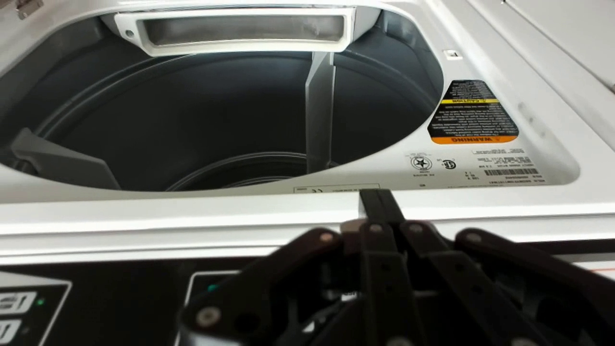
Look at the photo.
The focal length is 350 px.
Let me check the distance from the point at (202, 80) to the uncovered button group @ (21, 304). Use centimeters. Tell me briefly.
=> The distance is about 63.9 cm.
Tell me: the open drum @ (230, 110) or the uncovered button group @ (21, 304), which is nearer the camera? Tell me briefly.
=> The nearer one is the uncovered button group.
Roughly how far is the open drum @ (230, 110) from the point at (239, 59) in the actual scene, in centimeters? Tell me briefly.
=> Best guess: 12.5 cm.
